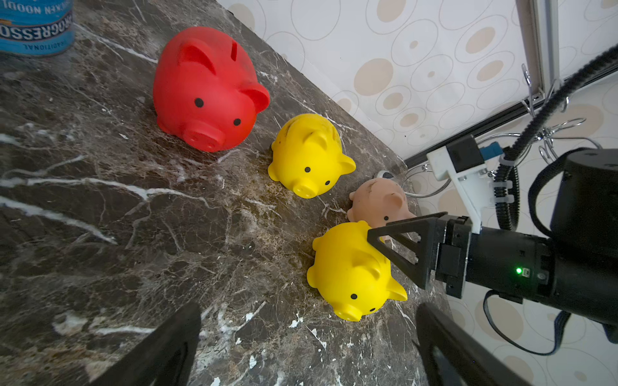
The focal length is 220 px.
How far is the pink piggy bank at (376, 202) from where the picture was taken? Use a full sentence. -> The distance from the camera to the pink piggy bank at (376, 202) is 0.386 m.
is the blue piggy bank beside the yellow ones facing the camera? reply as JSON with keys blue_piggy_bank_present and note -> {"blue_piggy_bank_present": false, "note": "No piggy bank here is blue; they are red, yellow and pale pink."}
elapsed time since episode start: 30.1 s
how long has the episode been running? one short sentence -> The episode has been running for 30.1 s.
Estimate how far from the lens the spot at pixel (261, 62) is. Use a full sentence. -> The z-distance from the camera to the spot at pixel (261, 62) is 0.418 m.
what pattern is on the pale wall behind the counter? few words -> circles and ovals with beige centers
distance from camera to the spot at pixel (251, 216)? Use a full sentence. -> The spot at pixel (251, 216) is at a depth of 0.281 m.
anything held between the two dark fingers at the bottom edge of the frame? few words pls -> no, nothing held
